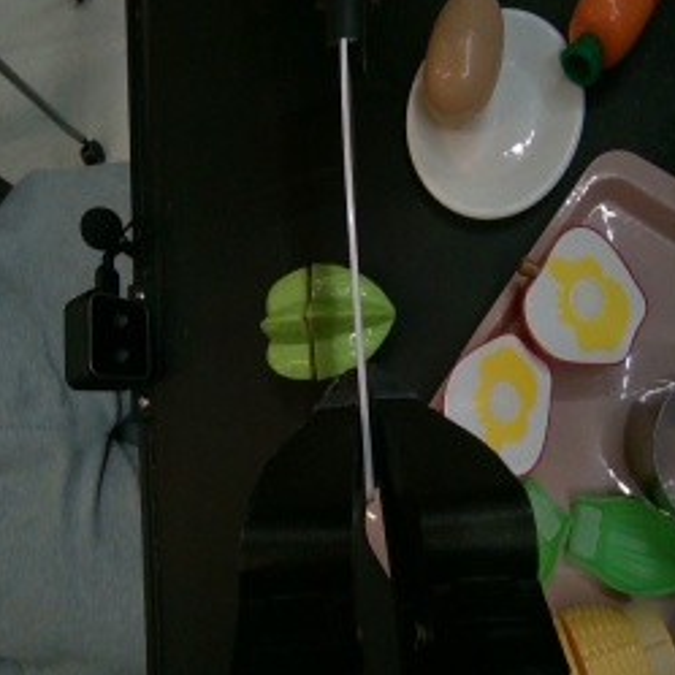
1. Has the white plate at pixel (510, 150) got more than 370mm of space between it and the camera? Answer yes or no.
No.
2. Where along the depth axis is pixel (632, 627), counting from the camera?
I'd estimate 198mm.
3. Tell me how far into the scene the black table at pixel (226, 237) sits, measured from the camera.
I'd estimate 312mm.
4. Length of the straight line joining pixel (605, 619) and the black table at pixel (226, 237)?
Close to 284mm.
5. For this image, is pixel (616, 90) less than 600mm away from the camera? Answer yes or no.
Yes.
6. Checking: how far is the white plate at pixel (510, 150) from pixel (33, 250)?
They're about 496mm apart.
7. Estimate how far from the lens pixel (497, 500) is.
73mm from the camera.
